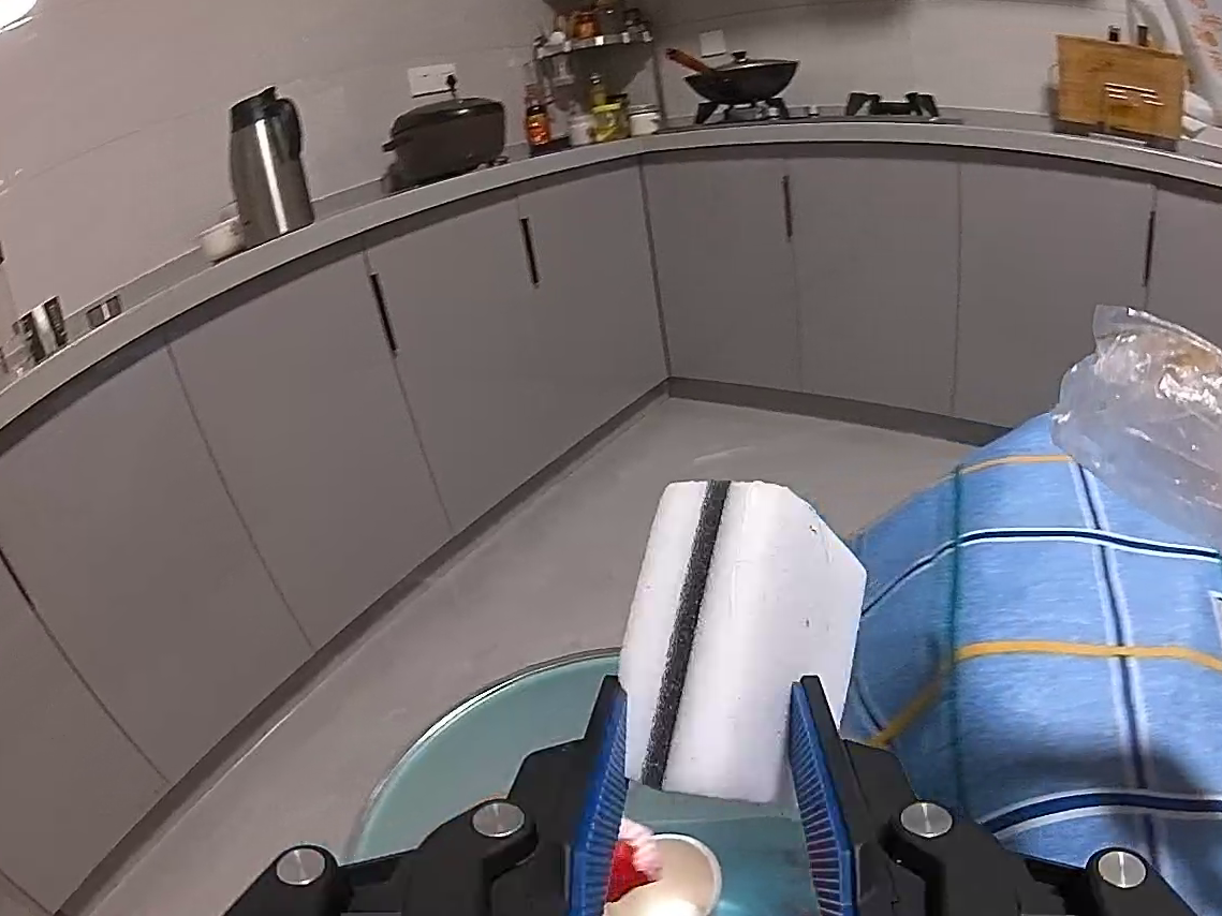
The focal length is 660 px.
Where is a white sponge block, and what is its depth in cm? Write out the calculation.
Location: (774, 586)
Opposite edges: (711, 795), (769, 484)
Size in pixels = √((769 − 711)² + (795 − 484)²) = 316 px
True size ≈ 5.5 cm
Distance = focal length × true size / size in pixels = 660 × 5.5 / 316 = 11.5 cm
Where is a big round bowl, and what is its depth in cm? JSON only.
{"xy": [465, 759], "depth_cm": 28.3}
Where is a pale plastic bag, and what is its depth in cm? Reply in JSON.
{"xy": [1162, 416], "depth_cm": 12.2}
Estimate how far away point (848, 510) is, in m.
1.414
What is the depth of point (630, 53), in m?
1.833
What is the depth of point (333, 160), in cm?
130.8
